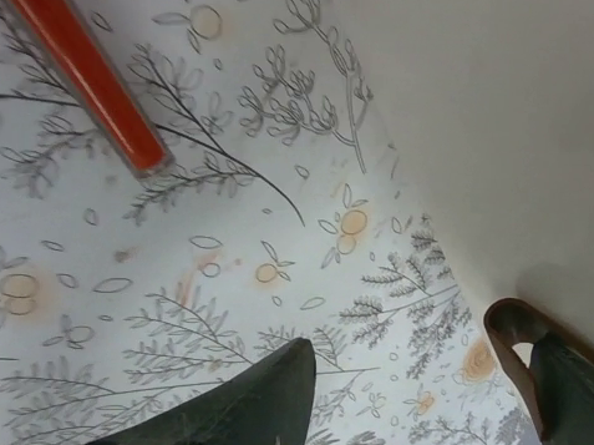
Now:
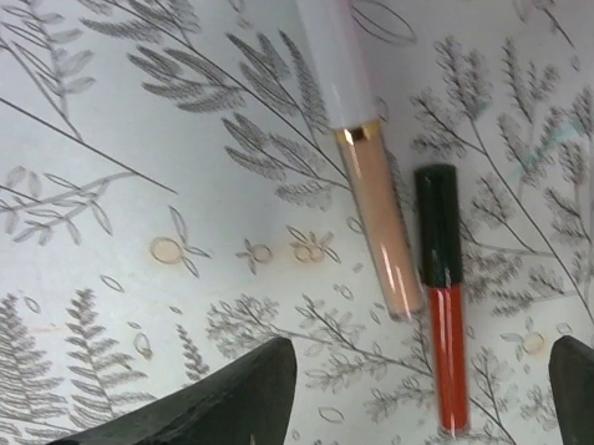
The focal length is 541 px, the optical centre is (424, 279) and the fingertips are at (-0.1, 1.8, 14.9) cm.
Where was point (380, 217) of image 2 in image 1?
out of view
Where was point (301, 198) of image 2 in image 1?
out of view
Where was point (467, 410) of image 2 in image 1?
[158, 140]
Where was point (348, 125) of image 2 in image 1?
out of view
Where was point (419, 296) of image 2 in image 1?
out of view
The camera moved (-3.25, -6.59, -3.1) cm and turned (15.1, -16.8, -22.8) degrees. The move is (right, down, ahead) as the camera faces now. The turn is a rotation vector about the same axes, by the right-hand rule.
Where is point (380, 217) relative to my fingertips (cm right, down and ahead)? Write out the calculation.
Same point in image 1: out of view, so can't triangulate
Depth by eye: about 16.2 cm
Right of the camera = (x - centre x) * depth / focal length = (380 - 424) * 16.2 / 541 = -1.3 cm
Down from the camera = (y - centre y) * depth / focal length = (217 - 279) * 16.2 / 541 = -1.9 cm
Offset = (right, down, depth) - fingertips = (-1.3, -1.9, 16.2) - (-0.1, 1.8, 14.9) = (-1.2, -3.7, 1.3) cm
Between the fingers? no
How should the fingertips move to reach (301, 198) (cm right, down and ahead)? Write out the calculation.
Same point in image 1: out of view, so can't triangulate
Depth by eye: about 16.5 cm
Right of the camera = (x - centre x) * depth / focal length = (301 - 424) * 16.5 / 541 = -3.8 cm
Down from the camera = (y - centre y) * depth / focal length = (198 - 279) * 16.5 / 541 = -2.5 cm
Offset = (right, down, depth) - fingertips = (-3.8, -2.5, 16.5) - (-0.1, 1.8, 14.9) = (-3.7, -4.3, 1.6) cm
Between the fingers? no
